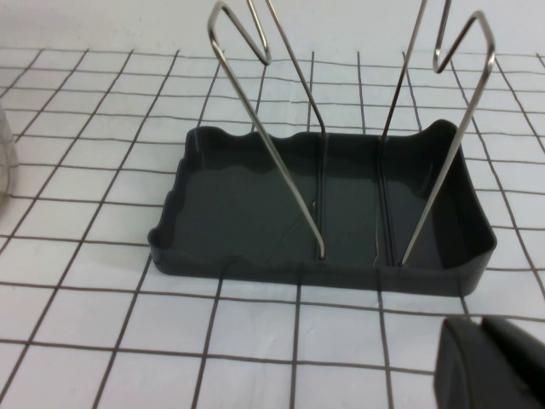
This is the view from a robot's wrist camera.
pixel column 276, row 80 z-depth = 21.1 inches.
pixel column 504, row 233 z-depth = 14.6 inches.
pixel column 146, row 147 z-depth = 17.4 inches.
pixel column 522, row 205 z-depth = 15.5 inches.
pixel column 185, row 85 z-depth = 20.7 inches.
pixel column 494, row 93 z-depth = 20.6 inches.
